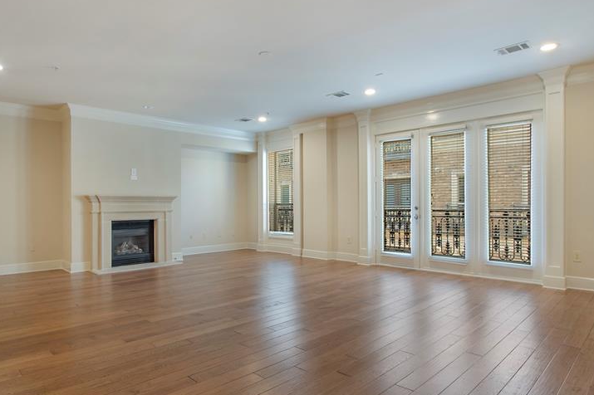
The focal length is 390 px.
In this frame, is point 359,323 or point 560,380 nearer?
point 560,380

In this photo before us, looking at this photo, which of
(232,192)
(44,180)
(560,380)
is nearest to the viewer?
(560,380)

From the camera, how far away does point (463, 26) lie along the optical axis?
377 centimetres

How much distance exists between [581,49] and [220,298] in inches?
191

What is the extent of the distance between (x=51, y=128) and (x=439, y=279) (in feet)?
22.1

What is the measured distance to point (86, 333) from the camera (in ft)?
10.8

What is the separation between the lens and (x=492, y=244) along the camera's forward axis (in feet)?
19.3

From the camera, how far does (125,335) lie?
3227mm

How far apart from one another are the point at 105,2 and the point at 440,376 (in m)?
3.71

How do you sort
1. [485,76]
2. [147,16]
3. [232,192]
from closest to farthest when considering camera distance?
1. [147,16]
2. [485,76]
3. [232,192]

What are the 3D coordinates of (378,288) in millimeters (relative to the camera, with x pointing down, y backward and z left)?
(1184, -5148, -1041)

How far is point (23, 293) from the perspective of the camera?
473 centimetres

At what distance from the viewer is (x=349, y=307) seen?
13.8 ft

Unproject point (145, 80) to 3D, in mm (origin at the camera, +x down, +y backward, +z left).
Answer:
(-1537, -5135, 2007)

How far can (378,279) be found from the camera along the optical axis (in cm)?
577

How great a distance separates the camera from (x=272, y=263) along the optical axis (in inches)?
286

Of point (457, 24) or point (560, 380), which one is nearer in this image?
point (560, 380)

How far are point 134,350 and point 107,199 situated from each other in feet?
13.8

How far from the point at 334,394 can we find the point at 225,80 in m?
4.09

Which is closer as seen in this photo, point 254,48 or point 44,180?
point 254,48

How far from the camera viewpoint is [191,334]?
3280mm

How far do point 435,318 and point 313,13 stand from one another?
3.00 metres

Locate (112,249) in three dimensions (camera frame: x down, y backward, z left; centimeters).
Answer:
(92, -673, 325)
